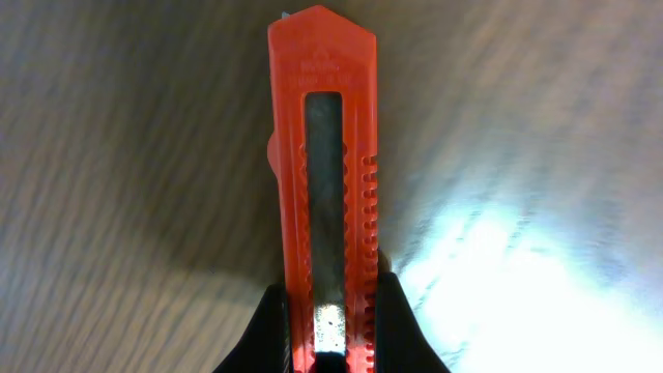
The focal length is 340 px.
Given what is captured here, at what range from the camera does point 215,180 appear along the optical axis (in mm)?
91

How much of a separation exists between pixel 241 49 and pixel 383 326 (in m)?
0.072

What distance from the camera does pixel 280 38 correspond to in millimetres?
73

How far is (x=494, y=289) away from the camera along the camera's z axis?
0.094 m

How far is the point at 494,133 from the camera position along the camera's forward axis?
8.3cm

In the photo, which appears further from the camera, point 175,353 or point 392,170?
point 175,353

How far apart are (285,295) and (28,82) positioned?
88 mm

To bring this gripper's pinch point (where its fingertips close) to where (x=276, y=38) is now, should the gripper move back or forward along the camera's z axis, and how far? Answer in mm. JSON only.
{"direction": "back", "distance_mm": 22}

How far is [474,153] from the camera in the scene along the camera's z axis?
0.085 meters

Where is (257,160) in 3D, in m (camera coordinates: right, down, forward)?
(-0.019, -0.007, 0.089)

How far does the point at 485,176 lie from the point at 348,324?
50 millimetres

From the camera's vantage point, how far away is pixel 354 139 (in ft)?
0.254

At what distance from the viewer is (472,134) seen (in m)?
0.083

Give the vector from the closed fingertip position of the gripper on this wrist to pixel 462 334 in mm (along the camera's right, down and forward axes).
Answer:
(40, 9, 4)

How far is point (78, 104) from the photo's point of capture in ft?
0.290

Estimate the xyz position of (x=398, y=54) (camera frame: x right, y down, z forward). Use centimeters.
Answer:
(1.7, -3.1, 7.9)

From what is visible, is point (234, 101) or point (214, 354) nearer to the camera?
point (234, 101)

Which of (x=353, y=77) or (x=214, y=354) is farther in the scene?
(x=214, y=354)

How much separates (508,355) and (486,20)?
9.4 centimetres

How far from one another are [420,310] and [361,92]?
0.065 metres

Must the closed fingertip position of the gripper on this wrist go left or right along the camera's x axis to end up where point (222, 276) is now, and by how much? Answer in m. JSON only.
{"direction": "left", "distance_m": 0.031}

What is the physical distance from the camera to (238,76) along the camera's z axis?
8.3 cm

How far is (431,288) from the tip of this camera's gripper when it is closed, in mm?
30

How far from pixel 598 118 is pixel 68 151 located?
13.8cm

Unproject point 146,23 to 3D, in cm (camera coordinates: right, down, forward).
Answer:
(-4.4, -3.9, 8.1)
